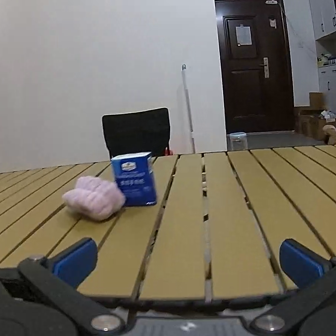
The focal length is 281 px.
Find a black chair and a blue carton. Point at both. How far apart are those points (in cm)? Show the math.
Black chair: pixel (137, 133), depth: about 143.2 cm
Blue carton: pixel (134, 180), depth: about 39.0 cm
Gap in the image plane: about 29.8 cm
Depth gap = 143.2 - 39.0 = 104.2 cm
Total distance = sqrt(gap in the image plane^2 + depth gap^2) = sqrt(29.8^2 + 104.2^2) = 108.4 cm
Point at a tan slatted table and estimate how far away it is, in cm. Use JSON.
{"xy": [301, 197], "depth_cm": 37.7}
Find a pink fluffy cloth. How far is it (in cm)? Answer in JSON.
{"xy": [96, 197], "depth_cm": 35.0}
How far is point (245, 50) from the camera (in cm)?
384.3
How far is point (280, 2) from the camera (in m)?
3.568
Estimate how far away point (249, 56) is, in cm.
386.2
